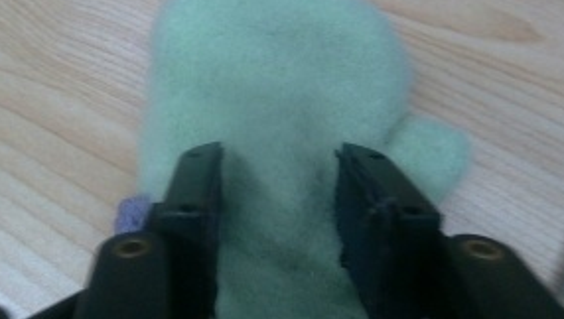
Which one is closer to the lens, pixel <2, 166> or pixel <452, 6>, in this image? Pixel <2, 166>.
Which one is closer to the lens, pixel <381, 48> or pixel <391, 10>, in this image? Pixel <381, 48>.
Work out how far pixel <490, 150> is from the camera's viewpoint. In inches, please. 5.1 inches.
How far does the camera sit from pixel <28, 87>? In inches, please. 4.9 inches.
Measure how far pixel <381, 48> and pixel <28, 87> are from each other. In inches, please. 4.1 inches.
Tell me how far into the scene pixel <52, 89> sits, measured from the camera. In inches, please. 4.9 inches.
